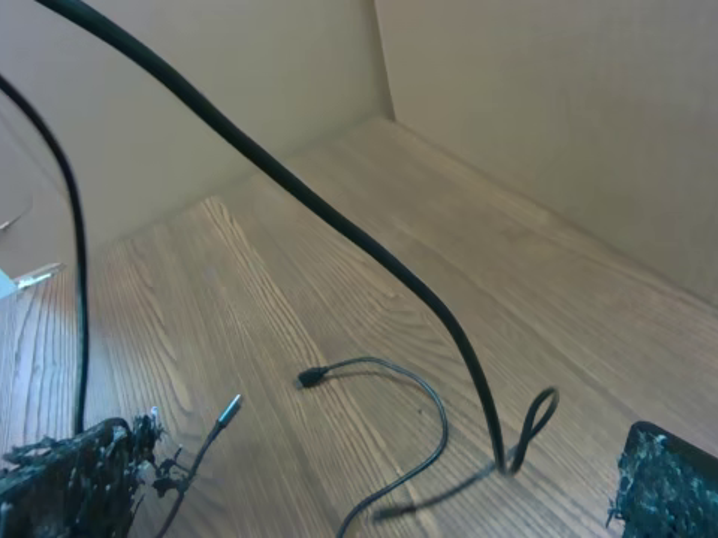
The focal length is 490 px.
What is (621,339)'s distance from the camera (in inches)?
19.99

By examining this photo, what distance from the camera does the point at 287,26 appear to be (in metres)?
0.88

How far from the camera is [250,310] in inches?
27.18

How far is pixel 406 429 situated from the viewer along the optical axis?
0.50 meters

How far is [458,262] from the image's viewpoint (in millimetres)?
657

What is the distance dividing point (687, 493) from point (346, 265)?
2.105 ft

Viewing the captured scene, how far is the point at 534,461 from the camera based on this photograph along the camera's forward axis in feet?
1.45

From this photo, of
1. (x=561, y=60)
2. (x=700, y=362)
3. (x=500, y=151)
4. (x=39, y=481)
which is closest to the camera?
(x=39, y=481)

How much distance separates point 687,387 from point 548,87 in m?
0.37

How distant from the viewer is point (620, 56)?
0.47 metres

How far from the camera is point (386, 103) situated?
1.02 m

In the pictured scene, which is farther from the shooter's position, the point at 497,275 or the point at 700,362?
the point at 497,275

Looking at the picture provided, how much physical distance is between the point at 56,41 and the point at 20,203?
0.886 feet

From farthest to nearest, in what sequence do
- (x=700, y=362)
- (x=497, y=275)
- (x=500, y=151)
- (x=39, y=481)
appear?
(x=500, y=151) > (x=497, y=275) > (x=700, y=362) > (x=39, y=481)

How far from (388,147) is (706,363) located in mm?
639

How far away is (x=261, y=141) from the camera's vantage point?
3.143 ft

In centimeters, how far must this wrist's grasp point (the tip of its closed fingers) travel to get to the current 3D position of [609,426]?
43.7

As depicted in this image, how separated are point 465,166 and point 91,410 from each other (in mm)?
656

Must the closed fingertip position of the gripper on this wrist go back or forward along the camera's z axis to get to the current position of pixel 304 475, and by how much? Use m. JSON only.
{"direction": "forward", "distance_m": 0.397}

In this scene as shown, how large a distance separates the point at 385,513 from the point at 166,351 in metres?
0.38

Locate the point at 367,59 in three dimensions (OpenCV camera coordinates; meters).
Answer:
(0.018, -0.428, 0.983)

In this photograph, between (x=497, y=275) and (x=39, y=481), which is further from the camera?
(x=497, y=275)

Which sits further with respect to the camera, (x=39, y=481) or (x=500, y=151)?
(x=500, y=151)

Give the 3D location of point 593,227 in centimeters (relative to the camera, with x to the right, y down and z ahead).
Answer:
(31.0, -5.4, 62.2)

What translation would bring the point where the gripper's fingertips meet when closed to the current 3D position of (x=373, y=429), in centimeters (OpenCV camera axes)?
(1.0, 13.4, 41.4)

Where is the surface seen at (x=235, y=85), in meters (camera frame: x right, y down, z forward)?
(-0.222, -0.331, 0.887)

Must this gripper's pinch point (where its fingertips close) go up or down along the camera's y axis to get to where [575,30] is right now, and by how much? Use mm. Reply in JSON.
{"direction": "up", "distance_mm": 289}
